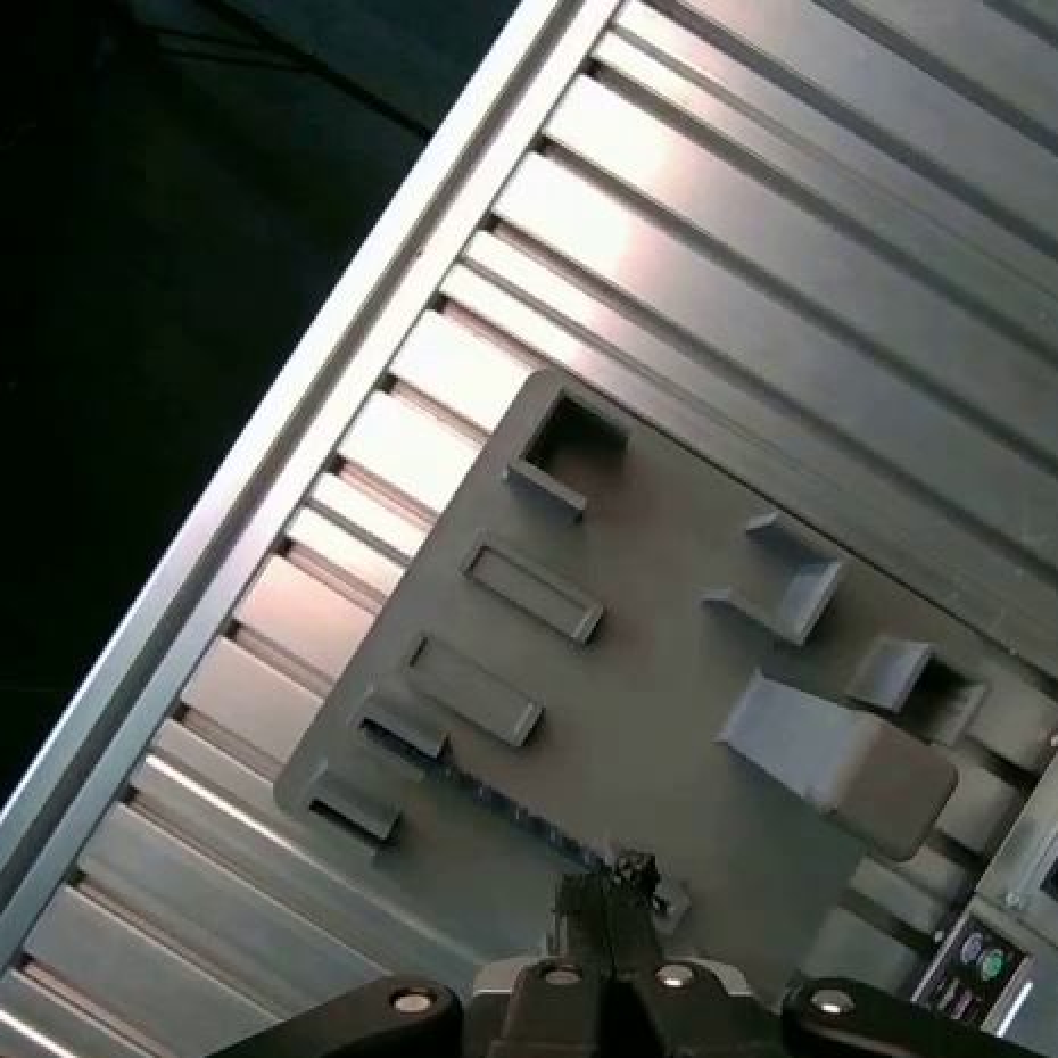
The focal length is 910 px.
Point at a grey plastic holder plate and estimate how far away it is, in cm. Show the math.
Pixel: (558, 647)
Endpoints: (403, 582), (851, 870)
Size in the image = √((851 − 403)² + (870 − 582)²) = 533 px
Actual size ≈ 21.6 cm
Depth = focal length × actual size ÷ size in the image = 910 × 21.6 ÷ 533 = 36.9 cm
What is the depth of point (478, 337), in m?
0.376
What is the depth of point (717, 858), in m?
0.362
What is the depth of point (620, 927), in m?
0.143
